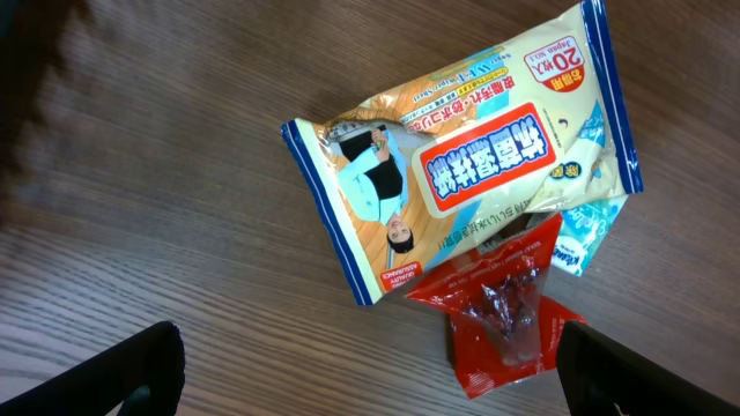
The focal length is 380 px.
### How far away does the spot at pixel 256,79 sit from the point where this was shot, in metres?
Around 0.25 m.

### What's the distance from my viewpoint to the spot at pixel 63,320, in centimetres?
Around 26 cm.

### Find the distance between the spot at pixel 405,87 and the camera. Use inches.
Around 10 in.

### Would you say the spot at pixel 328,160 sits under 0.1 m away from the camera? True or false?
False.

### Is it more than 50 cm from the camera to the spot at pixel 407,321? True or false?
False.

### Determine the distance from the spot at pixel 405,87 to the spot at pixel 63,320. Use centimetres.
Around 29 cm.

